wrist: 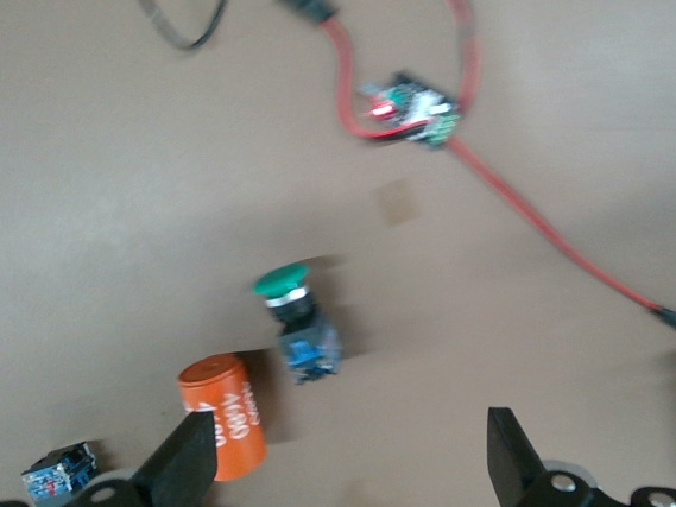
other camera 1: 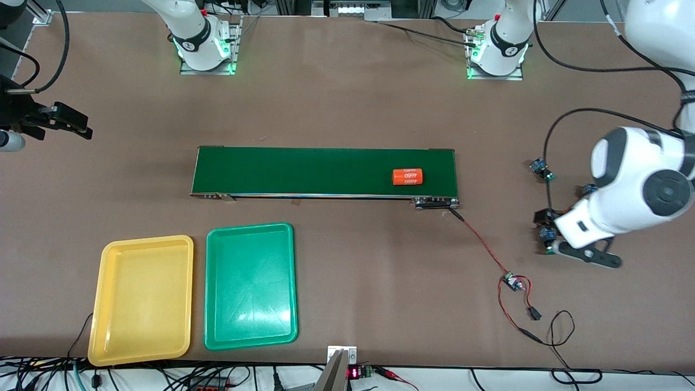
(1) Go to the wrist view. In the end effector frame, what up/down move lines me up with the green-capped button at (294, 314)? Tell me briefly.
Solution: 0.003 m up.
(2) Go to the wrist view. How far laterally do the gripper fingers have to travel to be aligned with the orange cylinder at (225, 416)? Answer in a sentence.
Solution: I'd say 0.101 m left.
